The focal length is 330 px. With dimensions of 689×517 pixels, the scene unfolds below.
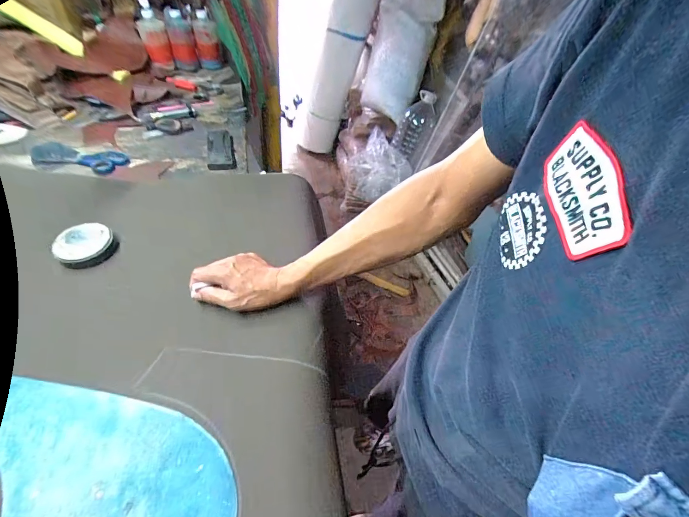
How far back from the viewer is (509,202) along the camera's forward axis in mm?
259

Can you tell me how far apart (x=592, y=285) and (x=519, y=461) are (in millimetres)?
141

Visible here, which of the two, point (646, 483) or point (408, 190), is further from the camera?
point (408, 190)

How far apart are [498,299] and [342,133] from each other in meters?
2.13

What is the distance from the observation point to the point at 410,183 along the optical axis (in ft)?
1.25

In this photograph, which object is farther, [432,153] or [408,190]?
[432,153]

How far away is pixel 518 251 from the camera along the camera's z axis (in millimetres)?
246

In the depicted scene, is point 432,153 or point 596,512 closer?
point 596,512

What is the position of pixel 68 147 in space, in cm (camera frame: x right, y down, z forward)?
(-60.1, -24.1, 72.5)

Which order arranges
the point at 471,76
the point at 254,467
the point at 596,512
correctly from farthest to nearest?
the point at 471,76
the point at 254,467
the point at 596,512

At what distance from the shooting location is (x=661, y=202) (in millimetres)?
161

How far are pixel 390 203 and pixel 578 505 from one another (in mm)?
305

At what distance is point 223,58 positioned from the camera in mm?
1085

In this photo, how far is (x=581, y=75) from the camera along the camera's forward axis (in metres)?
0.20

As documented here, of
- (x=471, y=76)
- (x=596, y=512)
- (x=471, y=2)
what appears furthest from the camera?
(x=471, y=76)

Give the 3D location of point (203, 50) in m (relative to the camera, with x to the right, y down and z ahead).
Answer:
(-0.436, -0.644, 1.028)

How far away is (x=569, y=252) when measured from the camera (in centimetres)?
20.7

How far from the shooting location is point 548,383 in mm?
221

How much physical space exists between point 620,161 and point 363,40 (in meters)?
2.15

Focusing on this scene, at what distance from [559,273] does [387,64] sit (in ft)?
6.26

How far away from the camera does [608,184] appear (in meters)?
0.18

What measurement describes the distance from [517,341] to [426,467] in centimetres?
21.6

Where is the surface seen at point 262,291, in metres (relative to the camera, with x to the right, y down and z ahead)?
(-0.109, 0.044, 0.438)
